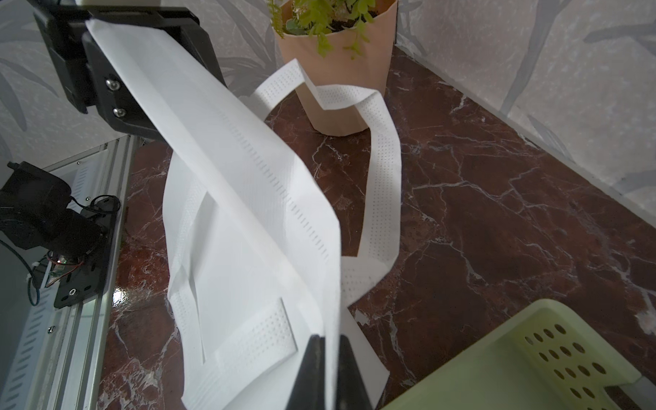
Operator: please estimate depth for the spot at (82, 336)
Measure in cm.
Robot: 34.5 centimeters
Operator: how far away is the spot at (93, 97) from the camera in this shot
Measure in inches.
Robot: 6.9 inches
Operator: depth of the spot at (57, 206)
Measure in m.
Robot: 0.358 meters
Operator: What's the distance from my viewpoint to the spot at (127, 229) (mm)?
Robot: 445 millimeters
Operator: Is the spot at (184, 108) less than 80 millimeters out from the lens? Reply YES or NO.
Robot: NO
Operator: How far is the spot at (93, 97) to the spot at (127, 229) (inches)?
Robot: 13.9 inches
